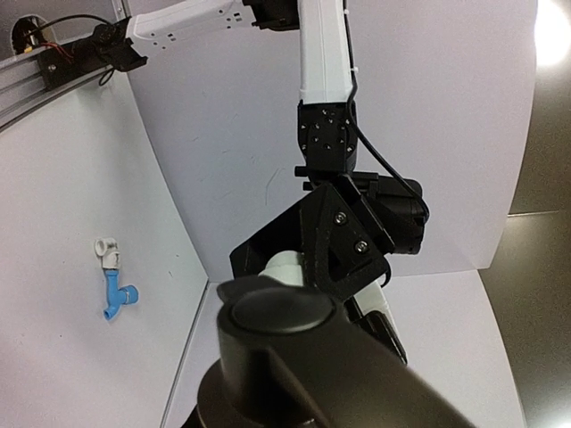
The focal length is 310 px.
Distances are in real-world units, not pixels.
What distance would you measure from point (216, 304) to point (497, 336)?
0.888 metres

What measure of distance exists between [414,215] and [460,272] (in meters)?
0.836

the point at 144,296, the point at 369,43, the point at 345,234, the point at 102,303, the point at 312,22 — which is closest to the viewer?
the point at 345,234

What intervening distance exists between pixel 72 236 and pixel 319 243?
48.6 cm

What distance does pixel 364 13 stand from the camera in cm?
51.2

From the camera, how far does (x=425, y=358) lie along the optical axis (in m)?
0.705

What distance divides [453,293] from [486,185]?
0.360m

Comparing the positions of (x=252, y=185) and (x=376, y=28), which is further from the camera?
(x=252, y=185)

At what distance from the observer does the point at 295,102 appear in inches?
25.53

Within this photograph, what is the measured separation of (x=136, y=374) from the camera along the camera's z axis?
0.569 m

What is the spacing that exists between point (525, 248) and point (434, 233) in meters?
0.628

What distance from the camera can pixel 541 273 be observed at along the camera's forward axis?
90.0 centimetres

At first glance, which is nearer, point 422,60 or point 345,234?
point 345,234

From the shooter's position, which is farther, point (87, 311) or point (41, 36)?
point (87, 311)

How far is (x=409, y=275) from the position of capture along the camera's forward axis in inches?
37.04

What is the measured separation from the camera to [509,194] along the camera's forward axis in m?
0.706

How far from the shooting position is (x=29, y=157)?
36.1 centimetres

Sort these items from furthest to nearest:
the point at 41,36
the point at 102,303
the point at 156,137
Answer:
the point at 156,137 → the point at 102,303 → the point at 41,36

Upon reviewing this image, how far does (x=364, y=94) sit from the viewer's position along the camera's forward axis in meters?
0.618

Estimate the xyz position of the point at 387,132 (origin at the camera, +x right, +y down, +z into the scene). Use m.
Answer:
(0.252, -0.191, 0.666)

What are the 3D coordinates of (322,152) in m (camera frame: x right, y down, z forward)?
(0.039, -0.055, 0.269)

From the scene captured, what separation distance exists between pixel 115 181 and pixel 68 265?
0.212 meters

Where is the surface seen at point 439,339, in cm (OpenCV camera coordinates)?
(45.2, 35.0, 73.8)
